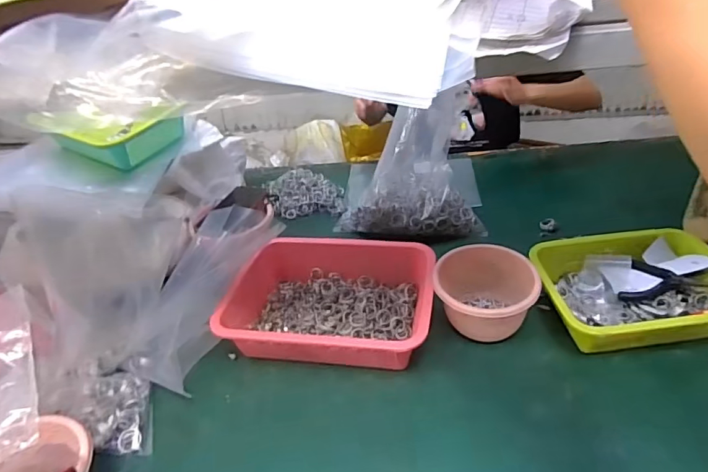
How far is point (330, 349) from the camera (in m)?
0.709
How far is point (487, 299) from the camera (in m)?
0.671
